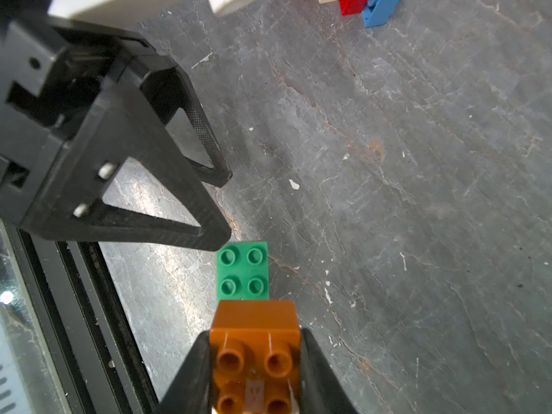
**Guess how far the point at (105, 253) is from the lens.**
20.9 cm from the camera.

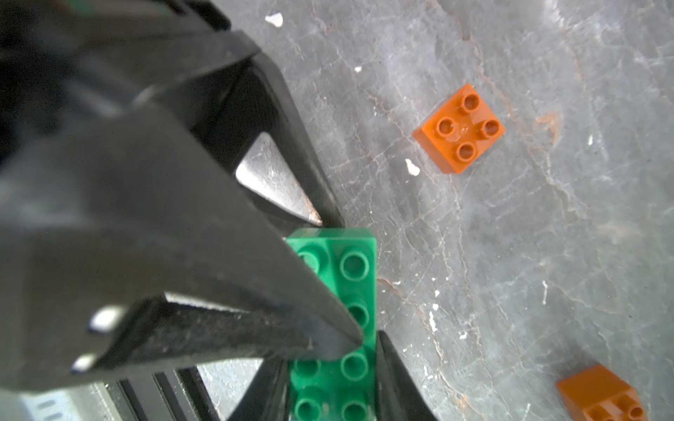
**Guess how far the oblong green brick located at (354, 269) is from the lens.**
7.7 cm from the camera.

